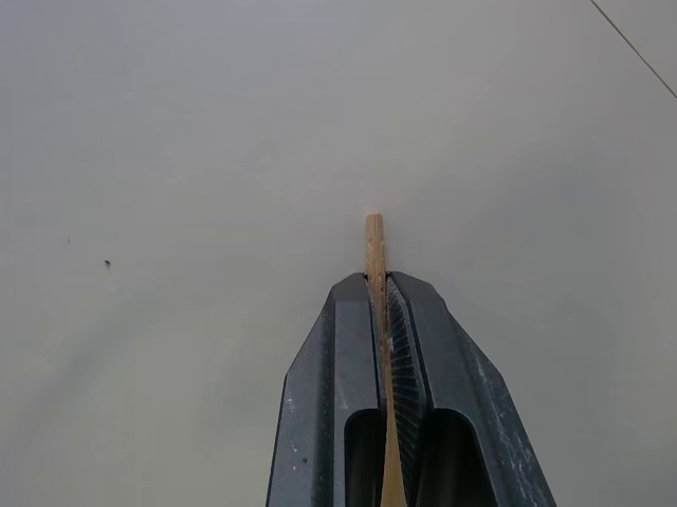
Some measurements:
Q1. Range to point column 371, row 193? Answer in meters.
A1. Roughly 0.11 m from the viewpoint.

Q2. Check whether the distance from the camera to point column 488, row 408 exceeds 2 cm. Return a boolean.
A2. True

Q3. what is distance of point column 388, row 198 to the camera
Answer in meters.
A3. About 0.11 m from the camera.

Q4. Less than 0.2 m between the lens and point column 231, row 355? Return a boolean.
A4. True

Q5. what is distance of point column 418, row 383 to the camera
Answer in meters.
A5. Looks like 0.07 m.

